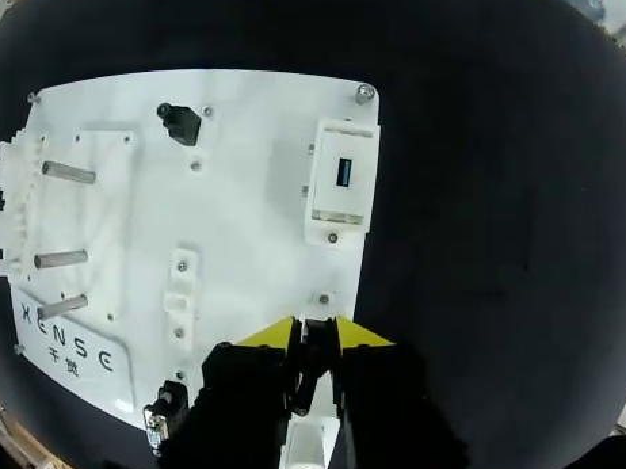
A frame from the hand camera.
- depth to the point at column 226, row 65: 14.7 centimetres
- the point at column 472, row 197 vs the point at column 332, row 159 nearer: The point at column 332, row 159
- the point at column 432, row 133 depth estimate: 14.7 centimetres
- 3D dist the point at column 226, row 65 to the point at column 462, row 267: 18.5 centimetres
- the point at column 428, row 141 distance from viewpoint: 14.7 centimetres
